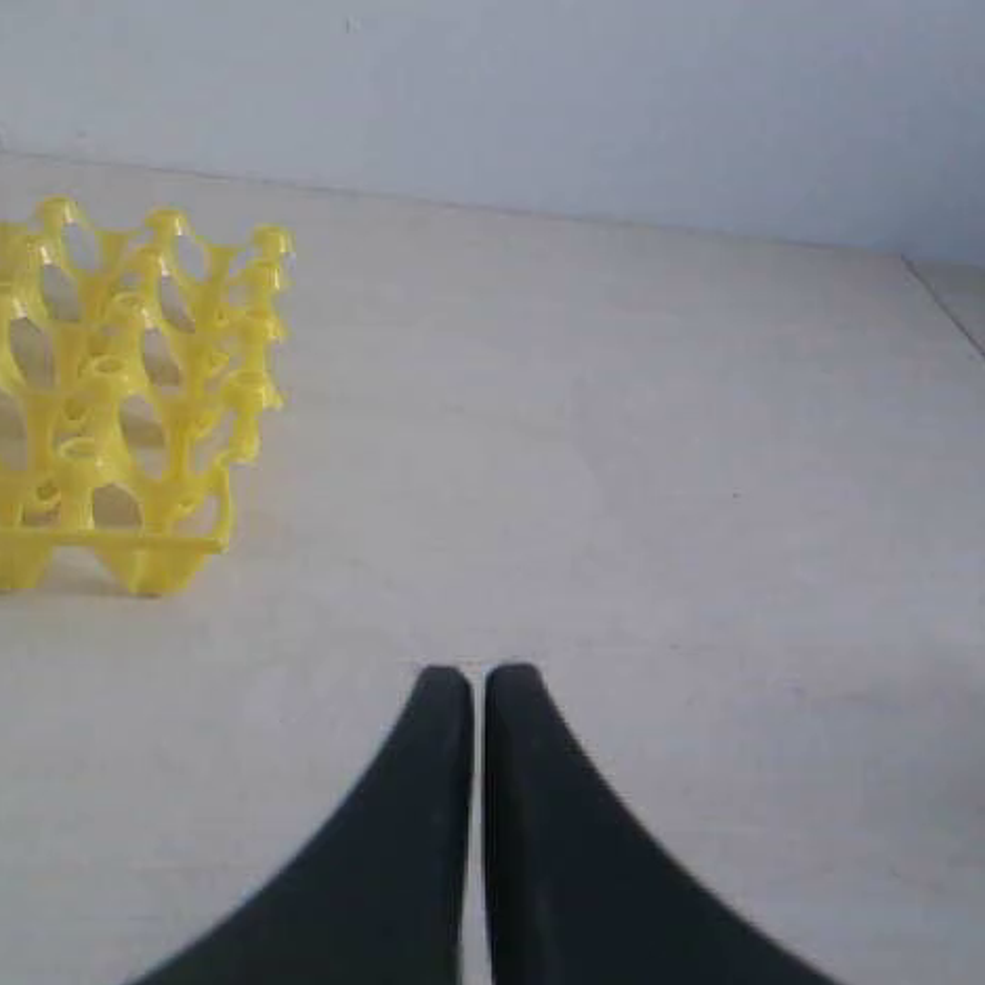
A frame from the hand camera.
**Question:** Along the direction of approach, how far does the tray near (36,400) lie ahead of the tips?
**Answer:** roughly 11.4 in

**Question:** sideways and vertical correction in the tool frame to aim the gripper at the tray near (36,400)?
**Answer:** left 6.9 in, down 1.9 in

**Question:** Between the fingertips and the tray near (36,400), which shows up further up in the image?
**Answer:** the tray near (36,400)

